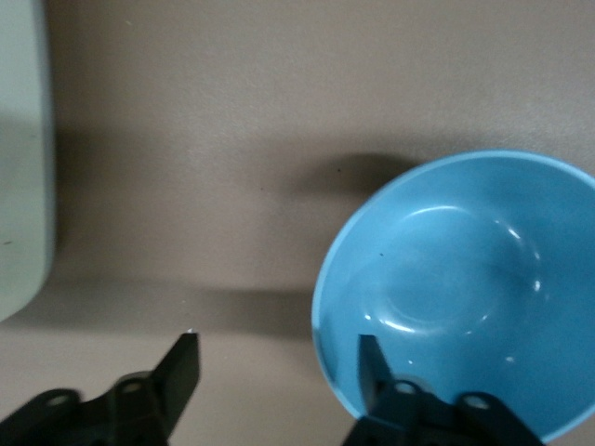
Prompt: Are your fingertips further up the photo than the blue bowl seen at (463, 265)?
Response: no

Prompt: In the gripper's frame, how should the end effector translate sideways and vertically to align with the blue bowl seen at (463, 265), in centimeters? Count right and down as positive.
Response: (9.5, -4.0)

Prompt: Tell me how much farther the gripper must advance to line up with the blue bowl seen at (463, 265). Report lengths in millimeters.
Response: 27

